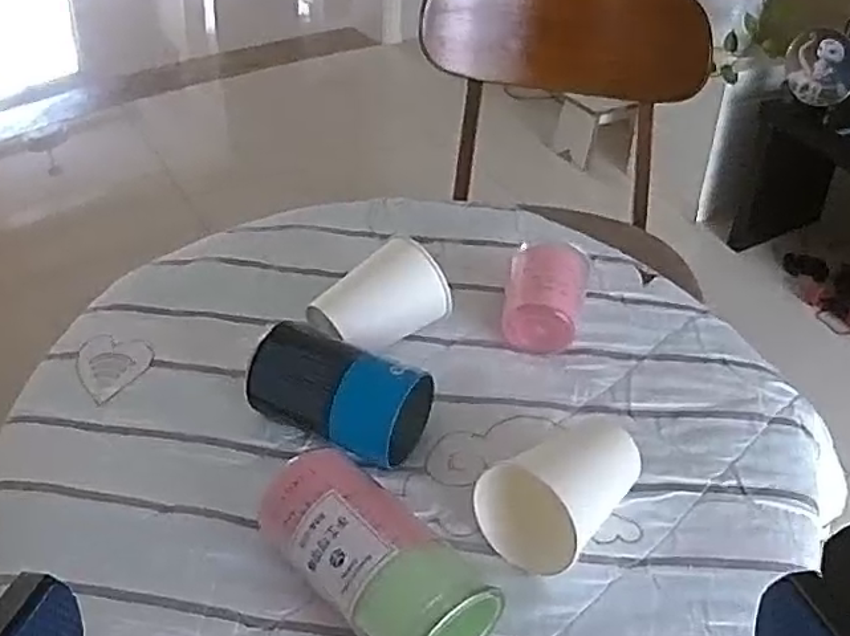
Q1. Is the white paper cup at 545,502 more than 0.08m wide from edge to edge?
A1. No.

Q2. To be placed on the white paper cup at 545,502, does the small pink cup at 545,293 have to go down or up in the frame?
A2. Down.

